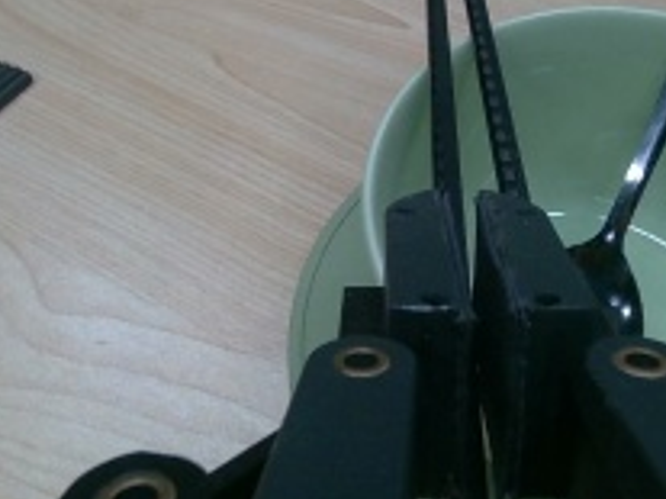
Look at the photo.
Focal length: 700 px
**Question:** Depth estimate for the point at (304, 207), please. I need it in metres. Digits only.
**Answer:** 0.223

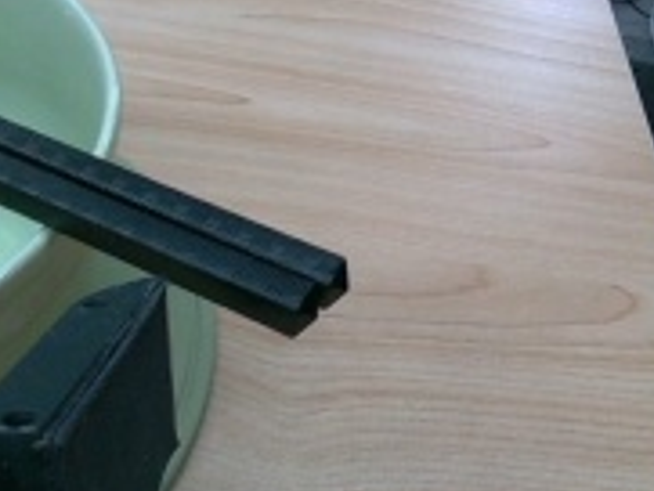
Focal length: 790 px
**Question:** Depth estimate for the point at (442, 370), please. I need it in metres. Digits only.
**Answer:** 0.189

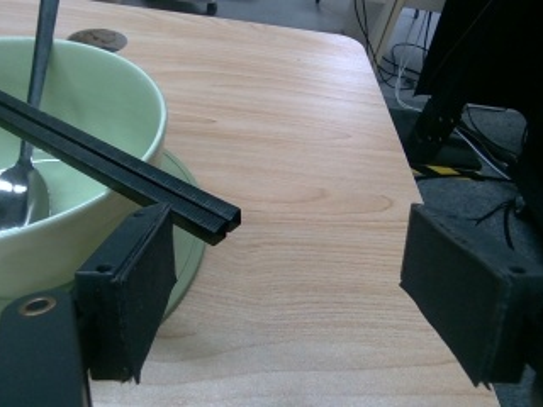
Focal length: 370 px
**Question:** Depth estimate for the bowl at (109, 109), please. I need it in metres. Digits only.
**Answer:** 0.176

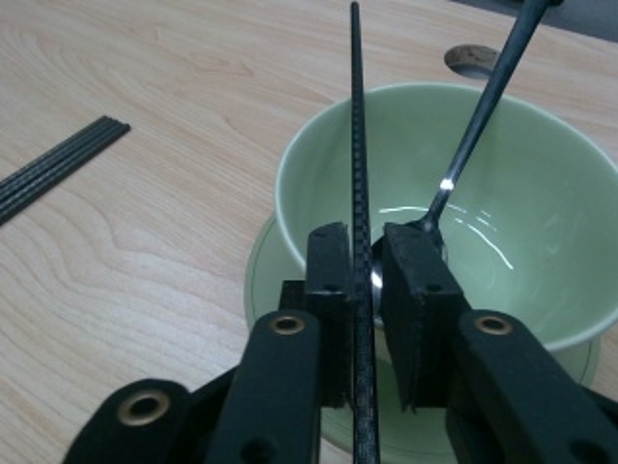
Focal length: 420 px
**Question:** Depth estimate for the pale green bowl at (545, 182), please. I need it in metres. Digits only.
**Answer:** 0.166

